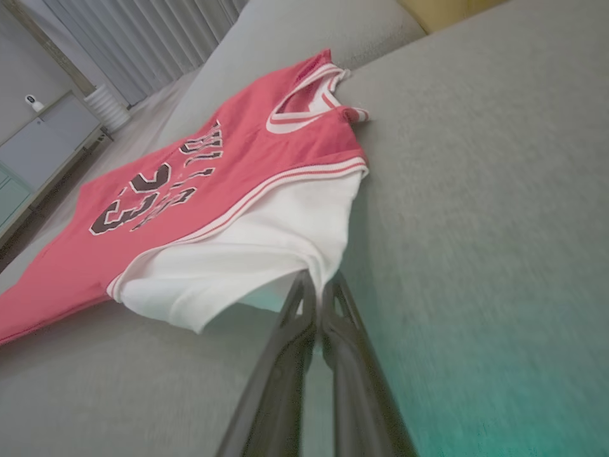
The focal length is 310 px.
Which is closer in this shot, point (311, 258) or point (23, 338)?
point (311, 258)

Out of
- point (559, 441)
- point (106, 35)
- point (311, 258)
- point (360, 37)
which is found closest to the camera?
point (559, 441)

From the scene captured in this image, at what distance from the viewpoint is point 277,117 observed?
263mm

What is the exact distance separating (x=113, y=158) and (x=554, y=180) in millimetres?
2844

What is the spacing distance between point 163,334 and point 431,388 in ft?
0.48

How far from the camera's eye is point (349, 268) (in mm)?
146

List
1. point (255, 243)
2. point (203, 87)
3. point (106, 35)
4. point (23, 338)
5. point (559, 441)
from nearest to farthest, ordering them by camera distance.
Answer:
point (559, 441) < point (255, 243) < point (23, 338) < point (203, 87) < point (106, 35)

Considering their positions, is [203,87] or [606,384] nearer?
[606,384]

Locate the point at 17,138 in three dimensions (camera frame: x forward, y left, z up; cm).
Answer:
(216.9, 195.0, 61.5)

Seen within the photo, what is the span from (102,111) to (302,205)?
3.68 metres

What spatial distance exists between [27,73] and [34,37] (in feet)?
1.07

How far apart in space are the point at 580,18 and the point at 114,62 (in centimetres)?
439.7

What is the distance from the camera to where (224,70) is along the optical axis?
680mm

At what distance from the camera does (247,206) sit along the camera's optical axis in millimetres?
185

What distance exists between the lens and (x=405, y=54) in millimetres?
289

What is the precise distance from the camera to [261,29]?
82.9cm

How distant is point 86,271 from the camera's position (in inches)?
9.38

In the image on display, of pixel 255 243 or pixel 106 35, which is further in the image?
pixel 106 35

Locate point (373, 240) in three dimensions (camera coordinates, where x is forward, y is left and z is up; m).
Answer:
(0.151, -0.033, -0.006)

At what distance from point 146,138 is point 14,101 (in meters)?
1.25

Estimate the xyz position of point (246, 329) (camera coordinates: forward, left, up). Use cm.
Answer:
(15.2, 2.9, -5.0)

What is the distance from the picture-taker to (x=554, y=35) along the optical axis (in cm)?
20.1

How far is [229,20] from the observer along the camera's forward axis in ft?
10.83
